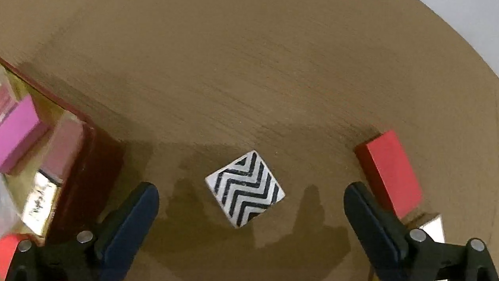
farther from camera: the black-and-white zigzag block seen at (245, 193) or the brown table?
The brown table
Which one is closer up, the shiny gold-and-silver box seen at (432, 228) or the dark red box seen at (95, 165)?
The dark red box
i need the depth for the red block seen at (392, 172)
~14.0 centimetres
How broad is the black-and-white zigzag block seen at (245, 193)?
~3.7 centimetres
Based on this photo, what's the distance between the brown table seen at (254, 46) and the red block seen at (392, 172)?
~13.5 centimetres
